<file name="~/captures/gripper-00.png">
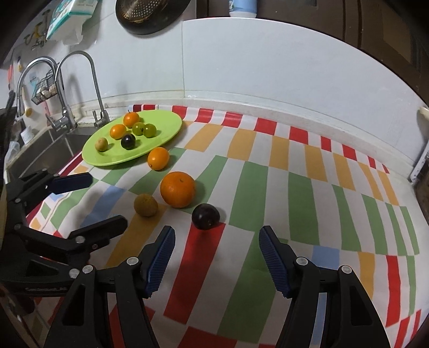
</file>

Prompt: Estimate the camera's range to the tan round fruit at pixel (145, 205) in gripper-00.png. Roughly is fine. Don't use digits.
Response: One hundred sixty-three millimetres.

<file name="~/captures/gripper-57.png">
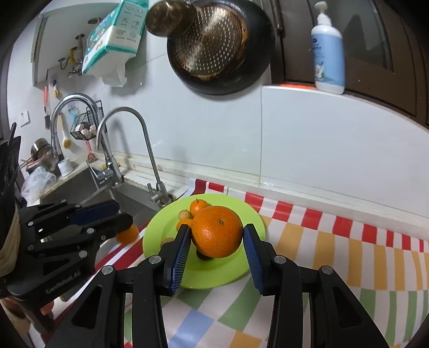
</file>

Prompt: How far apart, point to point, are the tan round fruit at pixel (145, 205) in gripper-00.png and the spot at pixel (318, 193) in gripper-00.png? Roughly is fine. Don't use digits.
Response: Two hundred twenty-two millimetres.

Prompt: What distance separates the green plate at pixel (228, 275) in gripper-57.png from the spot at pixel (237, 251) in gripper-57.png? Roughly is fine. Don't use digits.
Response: Fifty-three millimetres.

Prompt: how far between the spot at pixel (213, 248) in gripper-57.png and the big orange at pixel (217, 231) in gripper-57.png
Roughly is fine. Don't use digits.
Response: Twelve millimetres.

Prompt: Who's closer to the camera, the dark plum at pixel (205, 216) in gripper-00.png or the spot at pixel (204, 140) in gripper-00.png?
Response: The dark plum at pixel (205, 216) in gripper-00.png.

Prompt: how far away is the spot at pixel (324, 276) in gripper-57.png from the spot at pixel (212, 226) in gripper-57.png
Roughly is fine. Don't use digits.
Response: Seventy-five millimetres.

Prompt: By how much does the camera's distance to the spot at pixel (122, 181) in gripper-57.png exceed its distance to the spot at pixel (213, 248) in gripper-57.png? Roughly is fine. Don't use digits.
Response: Four hundred thirty-five millimetres.

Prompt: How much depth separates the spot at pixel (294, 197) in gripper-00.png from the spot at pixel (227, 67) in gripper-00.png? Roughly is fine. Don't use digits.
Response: Eighty-nine millimetres.

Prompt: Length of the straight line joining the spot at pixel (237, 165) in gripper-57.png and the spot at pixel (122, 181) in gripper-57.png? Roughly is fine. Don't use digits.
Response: Four hundred thirty-two millimetres.

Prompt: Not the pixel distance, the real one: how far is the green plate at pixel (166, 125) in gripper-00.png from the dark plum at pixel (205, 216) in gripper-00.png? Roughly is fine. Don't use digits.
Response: Two hundred thirty-eight millimetres.

